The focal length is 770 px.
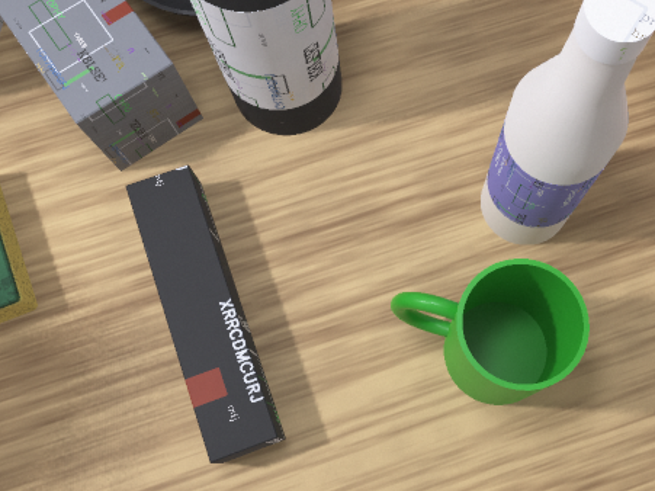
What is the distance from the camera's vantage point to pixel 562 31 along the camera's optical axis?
54.3 centimetres

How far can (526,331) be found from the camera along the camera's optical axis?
1.583 feet

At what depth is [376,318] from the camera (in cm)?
49.7

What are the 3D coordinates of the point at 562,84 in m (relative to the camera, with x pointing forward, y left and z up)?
(0.334, -0.104, 0.071)

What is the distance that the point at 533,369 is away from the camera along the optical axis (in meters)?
0.48

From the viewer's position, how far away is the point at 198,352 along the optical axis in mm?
465

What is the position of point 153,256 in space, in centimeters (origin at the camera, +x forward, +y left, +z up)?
(48.4, 10.5, -0.7)

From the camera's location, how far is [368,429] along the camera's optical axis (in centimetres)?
47.9

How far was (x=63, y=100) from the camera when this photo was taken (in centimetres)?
47.1

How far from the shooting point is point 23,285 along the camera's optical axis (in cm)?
50.8

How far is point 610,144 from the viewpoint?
36.2 centimetres

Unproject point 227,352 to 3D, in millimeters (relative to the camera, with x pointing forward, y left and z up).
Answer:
(464, 58, -63)
